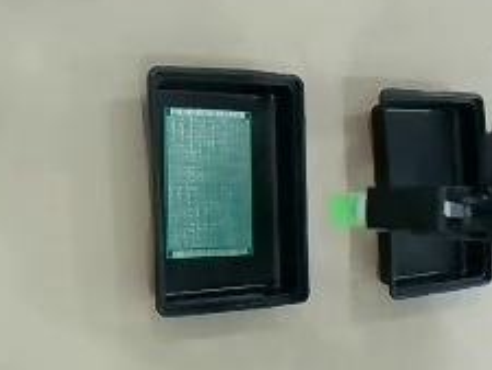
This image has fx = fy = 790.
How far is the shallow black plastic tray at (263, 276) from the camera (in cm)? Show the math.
Actual span ≈ 18.8 cm
Opposite edges: (224, 71), (231, 309)
Apparent span = sqrt((231 - 224)^2 + (309 - 71)^2) = 238 px
Depth = focal length * actual span / apparent span = 790 * 18.8 / 238 = 62.4 cm
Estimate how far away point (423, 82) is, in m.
0.726
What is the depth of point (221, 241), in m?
0.640
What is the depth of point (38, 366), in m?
0.579
